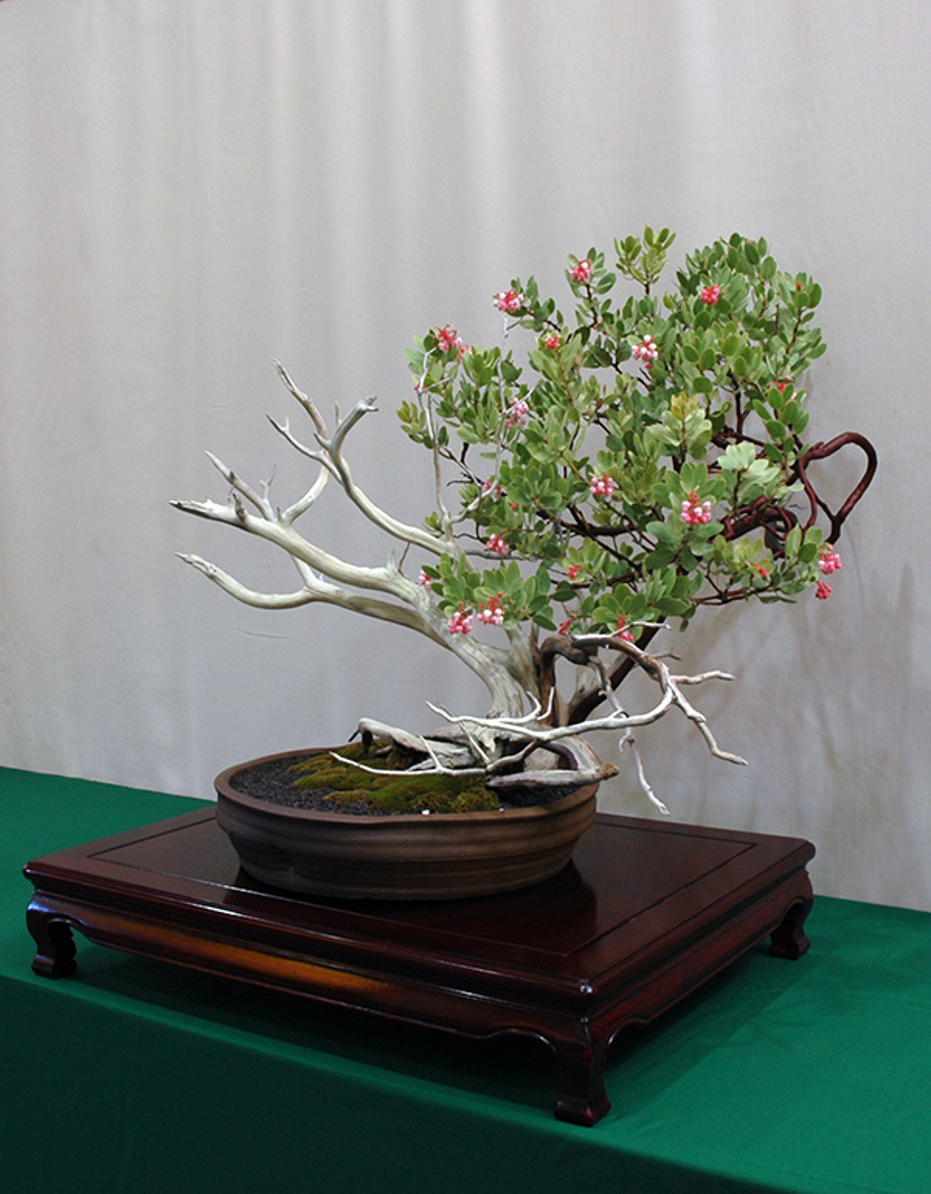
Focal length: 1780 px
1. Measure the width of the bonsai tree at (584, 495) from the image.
~2.2 ft
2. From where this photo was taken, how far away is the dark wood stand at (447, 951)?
~5.3 ft
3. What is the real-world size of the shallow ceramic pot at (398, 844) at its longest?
~1.1 ft
